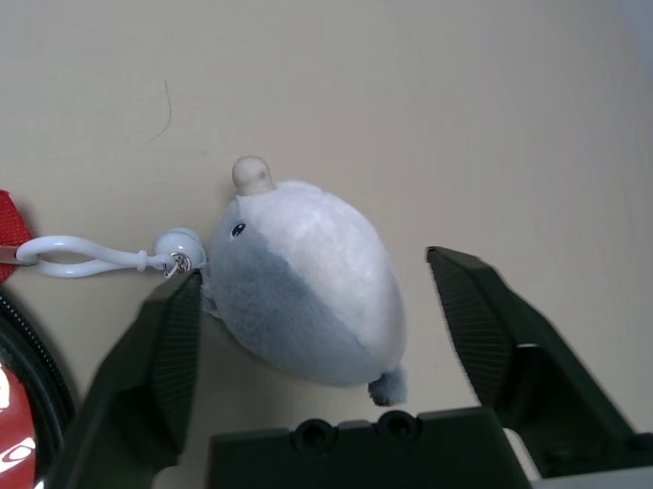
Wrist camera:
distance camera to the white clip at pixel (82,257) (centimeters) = 15.7
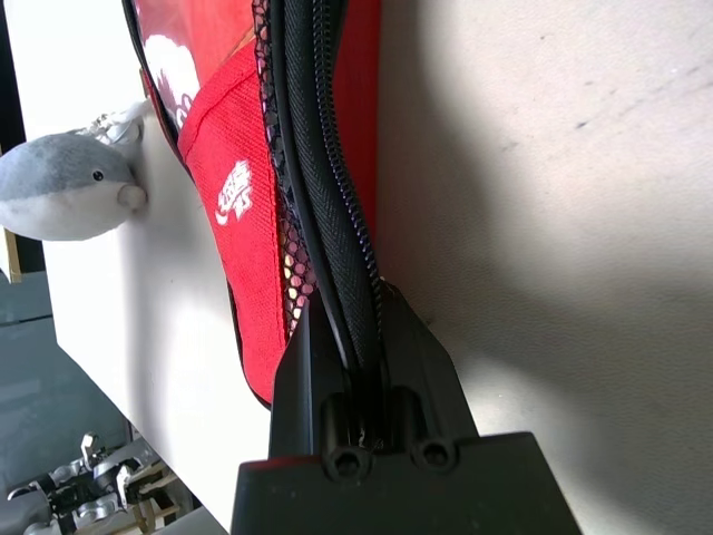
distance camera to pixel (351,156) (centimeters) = 12.7
